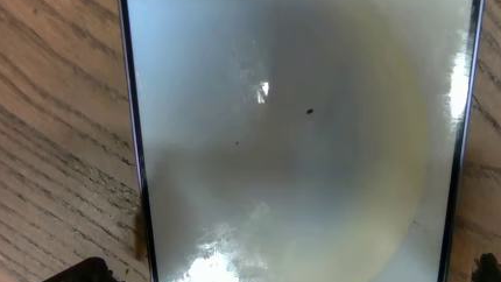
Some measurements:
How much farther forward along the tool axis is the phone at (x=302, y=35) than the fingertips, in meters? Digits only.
0.015
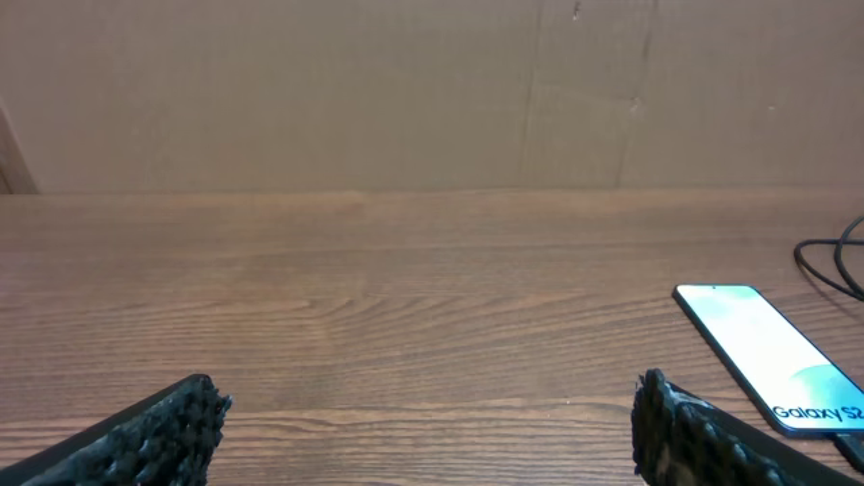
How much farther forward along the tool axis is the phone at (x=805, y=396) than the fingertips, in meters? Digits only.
0.152
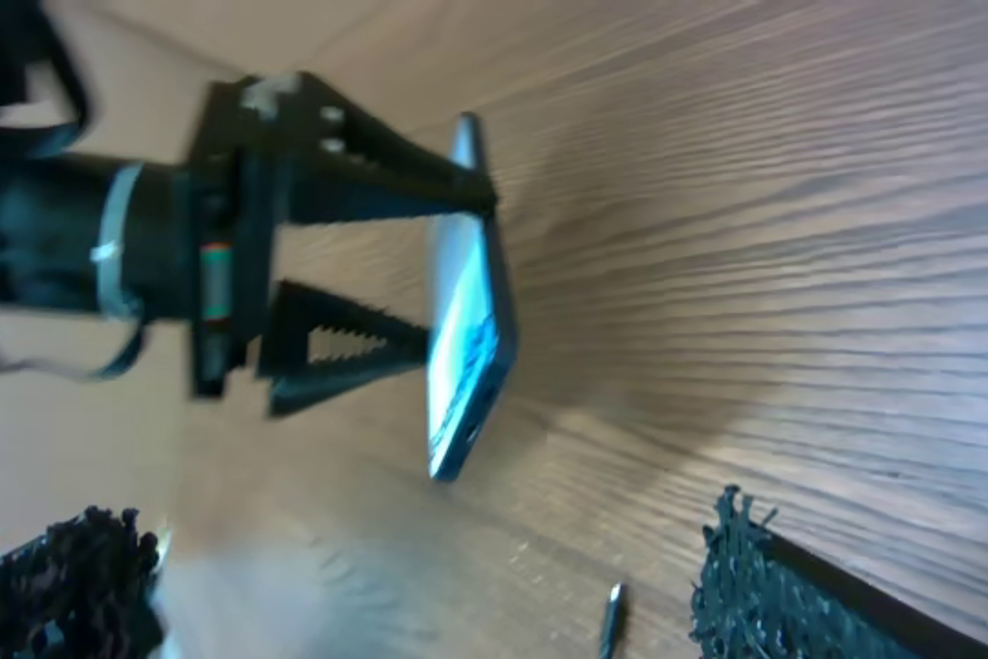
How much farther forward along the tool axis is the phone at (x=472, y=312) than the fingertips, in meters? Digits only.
0.104
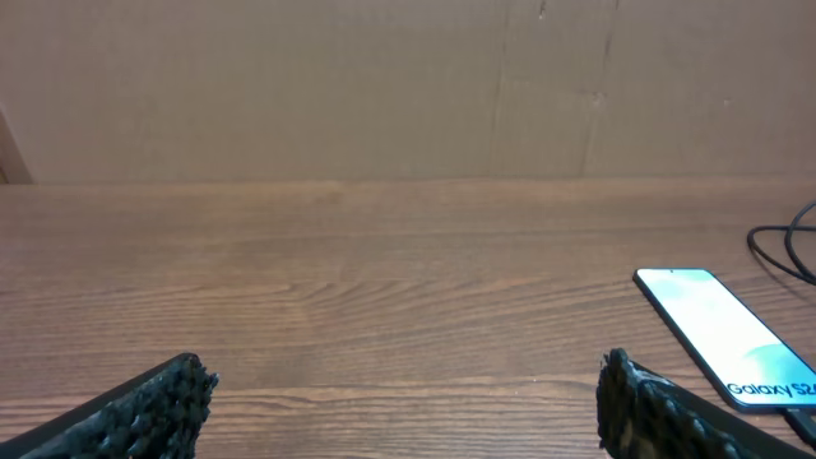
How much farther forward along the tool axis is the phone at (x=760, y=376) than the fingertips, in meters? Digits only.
0.150
